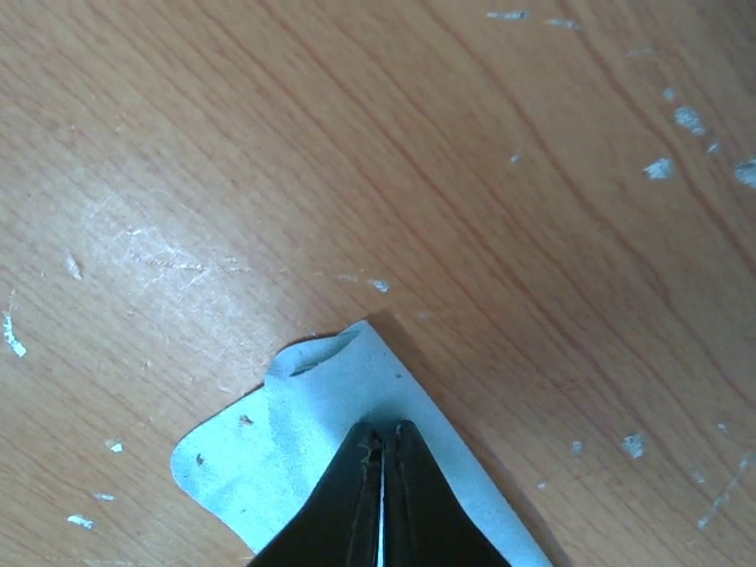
The light-blue cloth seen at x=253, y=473 — left of the gripper or not?
[A] No
[B] Yes

B

To point directly at the light-blue cloth, which way does the arm need to shift in the wrist camera view, upward or downward?
[A] up
[B] down

B

